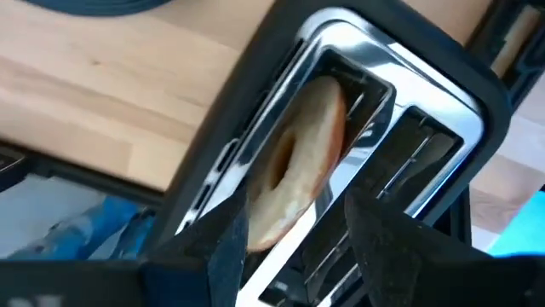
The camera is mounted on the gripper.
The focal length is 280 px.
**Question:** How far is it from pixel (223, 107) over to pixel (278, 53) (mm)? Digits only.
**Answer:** 31

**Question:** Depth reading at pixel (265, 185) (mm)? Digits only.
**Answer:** 119

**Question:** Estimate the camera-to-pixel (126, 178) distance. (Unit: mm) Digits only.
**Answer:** 334

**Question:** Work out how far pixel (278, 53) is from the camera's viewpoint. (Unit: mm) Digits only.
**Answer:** 104

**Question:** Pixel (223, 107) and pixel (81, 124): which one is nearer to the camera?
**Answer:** pixel (223, 107)

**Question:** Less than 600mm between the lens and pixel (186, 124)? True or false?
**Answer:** true

